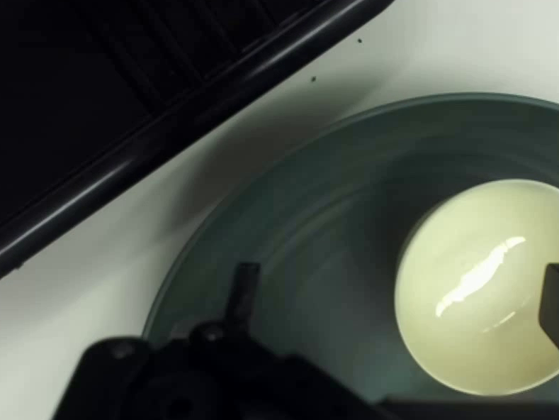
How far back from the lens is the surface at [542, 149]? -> 19.7 cm
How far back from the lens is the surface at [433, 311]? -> 19.7 cm
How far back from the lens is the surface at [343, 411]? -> 8.5 cm
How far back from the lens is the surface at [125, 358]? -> 10.6 cm
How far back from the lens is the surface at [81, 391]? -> 9.7 cm
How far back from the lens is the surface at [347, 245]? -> 22.0 cm
